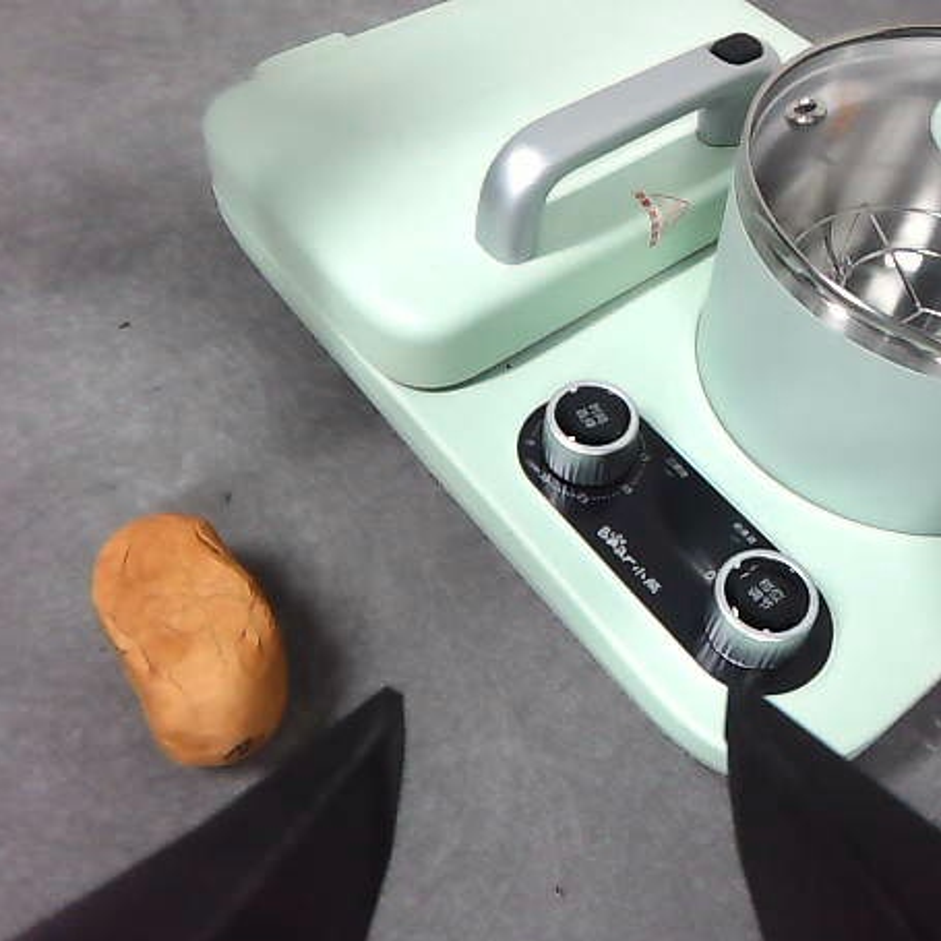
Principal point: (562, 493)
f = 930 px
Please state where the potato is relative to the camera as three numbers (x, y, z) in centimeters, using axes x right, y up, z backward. [-12.4, -4.0, -30.8]
